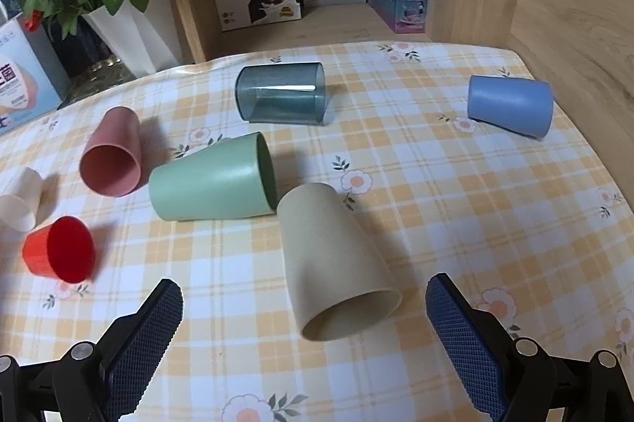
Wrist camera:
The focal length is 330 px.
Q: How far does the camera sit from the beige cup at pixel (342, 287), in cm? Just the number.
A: 18.1
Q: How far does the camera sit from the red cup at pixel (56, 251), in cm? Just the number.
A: 23.8
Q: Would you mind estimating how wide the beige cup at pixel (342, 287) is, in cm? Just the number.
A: 6.3
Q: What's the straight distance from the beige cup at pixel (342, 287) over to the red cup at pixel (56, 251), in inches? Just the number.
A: 10.2
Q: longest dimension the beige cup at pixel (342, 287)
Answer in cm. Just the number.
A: 11.9
